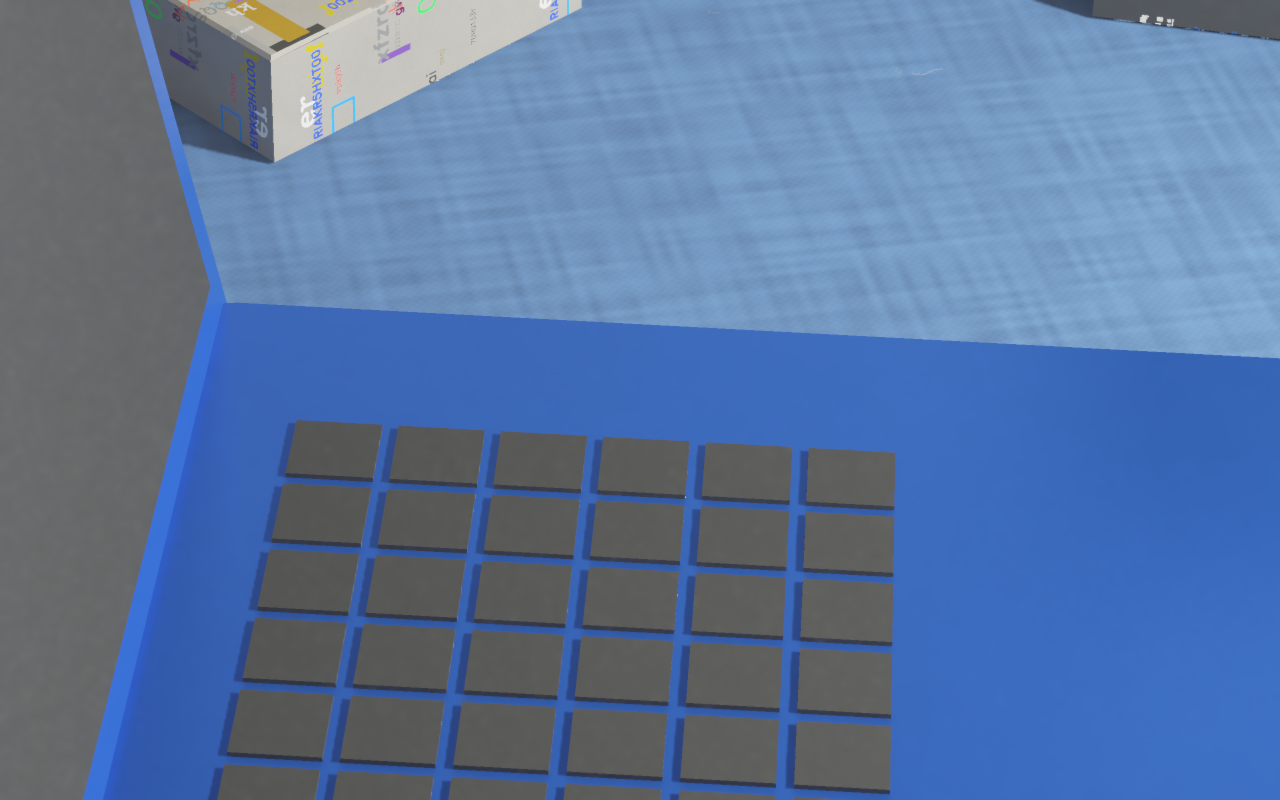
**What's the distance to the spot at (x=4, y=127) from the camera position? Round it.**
66 cm.

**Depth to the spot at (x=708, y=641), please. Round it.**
71 cm.

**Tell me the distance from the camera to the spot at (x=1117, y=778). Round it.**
68 cm.

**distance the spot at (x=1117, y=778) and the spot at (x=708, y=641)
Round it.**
8 cm.

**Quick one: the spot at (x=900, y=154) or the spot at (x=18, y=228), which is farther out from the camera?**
The spot at (x=900, y=154).

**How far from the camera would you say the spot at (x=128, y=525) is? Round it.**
70 cm.

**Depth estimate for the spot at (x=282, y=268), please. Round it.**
82 cm.

